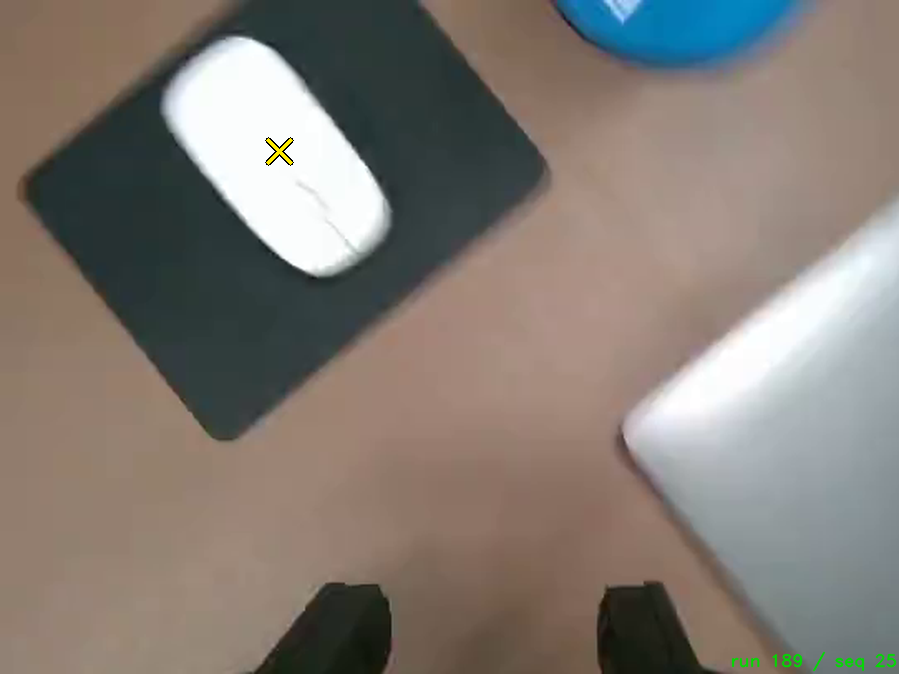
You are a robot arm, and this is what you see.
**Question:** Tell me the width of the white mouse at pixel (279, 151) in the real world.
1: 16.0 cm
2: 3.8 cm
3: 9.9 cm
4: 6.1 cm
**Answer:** 4: 6.1 cm

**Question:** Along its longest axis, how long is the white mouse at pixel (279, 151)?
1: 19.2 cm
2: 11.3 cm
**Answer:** 2: 11.3 cm

